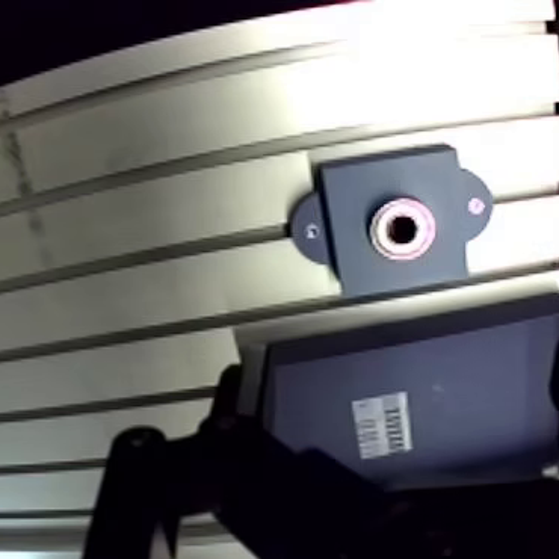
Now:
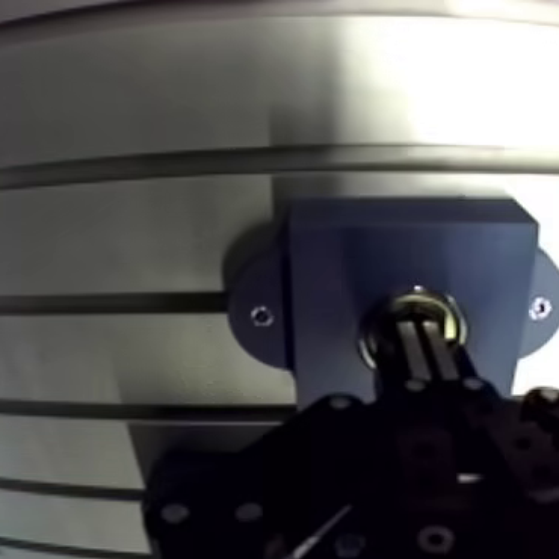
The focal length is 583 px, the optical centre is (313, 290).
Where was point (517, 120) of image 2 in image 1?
[439, 98]
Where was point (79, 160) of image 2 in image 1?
[191, 157]
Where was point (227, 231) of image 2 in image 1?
[285, 187]
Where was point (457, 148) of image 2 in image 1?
[409, 120]
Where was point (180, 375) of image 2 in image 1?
[264, 285]
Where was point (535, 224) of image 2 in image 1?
[454, 150]
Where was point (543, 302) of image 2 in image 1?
[477, 202]
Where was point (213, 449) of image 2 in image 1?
[289, 338]
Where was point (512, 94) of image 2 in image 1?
[434, 84]
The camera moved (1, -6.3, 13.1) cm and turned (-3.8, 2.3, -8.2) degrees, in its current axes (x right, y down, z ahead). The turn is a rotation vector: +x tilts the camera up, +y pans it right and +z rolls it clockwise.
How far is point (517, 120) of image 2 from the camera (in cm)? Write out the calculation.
Match in image 1: (439, 98)
Lens distortion: too large to triangulate
Depth ~ 17.2 cm
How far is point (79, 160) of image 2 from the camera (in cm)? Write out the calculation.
Match in image 1: (191, 157)
Lens distortion: too large to triangulate
Depth ~ 18.2 cm
